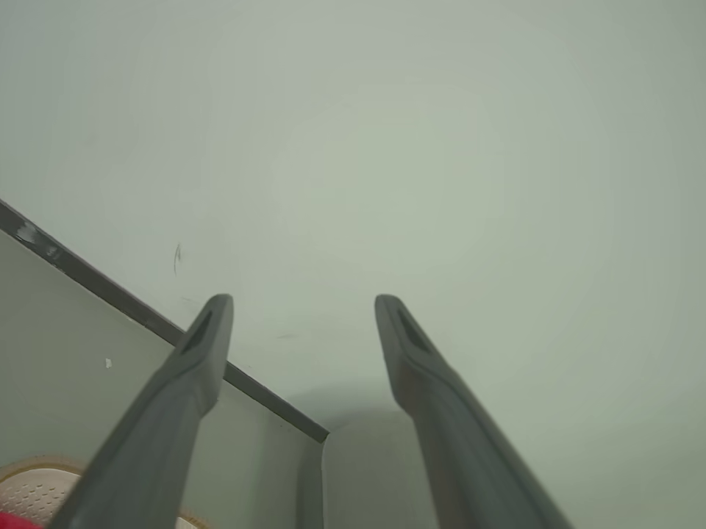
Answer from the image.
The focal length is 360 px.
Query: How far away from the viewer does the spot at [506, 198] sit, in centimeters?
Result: 57.7cm
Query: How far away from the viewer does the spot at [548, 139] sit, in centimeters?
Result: 53.3cm
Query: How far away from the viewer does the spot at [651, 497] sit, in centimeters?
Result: 117.4cm
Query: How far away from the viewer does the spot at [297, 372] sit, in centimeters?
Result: 75.1cm
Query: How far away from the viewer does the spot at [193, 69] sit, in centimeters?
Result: 42.9cm
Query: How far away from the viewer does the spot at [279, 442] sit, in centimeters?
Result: 76.7cm
